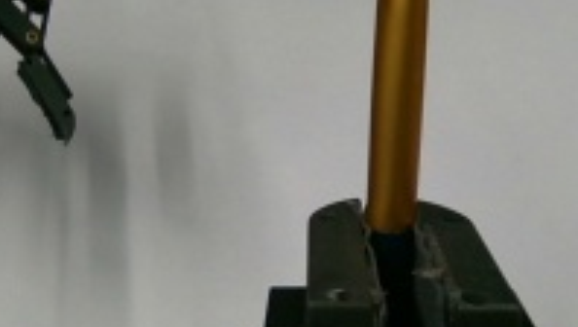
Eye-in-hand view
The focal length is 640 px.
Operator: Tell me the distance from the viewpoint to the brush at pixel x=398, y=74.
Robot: Around 8.8 cm.
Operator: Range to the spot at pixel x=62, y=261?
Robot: It's about 35.3 cm away.
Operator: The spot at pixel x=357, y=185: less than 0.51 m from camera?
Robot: Yes.
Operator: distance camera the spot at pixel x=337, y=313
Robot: About 7.4 cm.
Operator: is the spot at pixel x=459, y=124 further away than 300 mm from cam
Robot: Yes.
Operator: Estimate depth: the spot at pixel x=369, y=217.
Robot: Approximately 9.5 cm.
